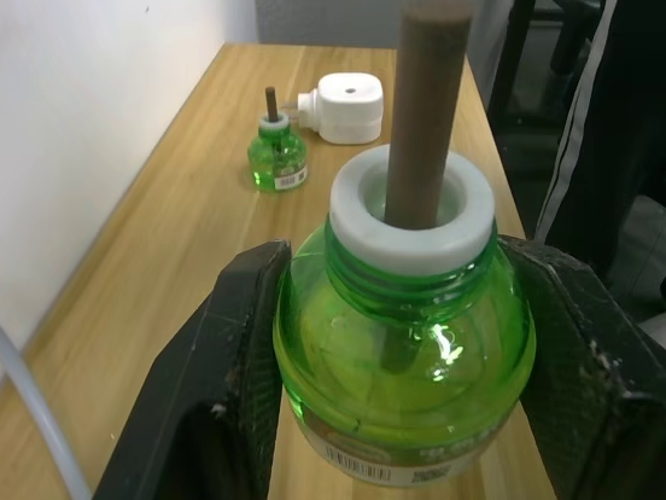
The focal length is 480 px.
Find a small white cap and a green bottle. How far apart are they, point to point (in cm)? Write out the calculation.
Small white cap: pixel (431, 251), depth: about 6.1 cm
Green bottle: pixel (404, 330), depth: about 6.7 cm
Gap across the image: about 1.2 cm
Depth gap = 6.7 - 6.1 = 0.6 cm
Straight-line distance = sqrt(gap across the image^2 + depth gap^2) = sqrt(1.2^2 + 0.6^2) = 1.3 cm
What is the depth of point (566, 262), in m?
0.075
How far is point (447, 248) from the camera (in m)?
0.061
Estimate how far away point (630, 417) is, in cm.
5.8
